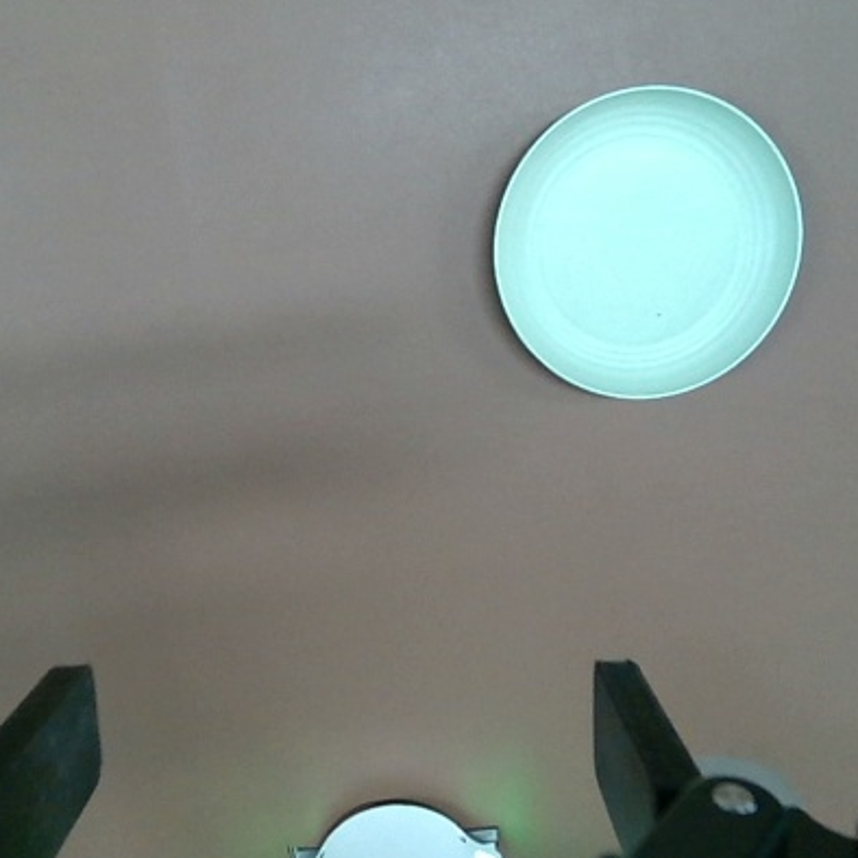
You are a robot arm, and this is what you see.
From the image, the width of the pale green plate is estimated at 22.1 centimetres.
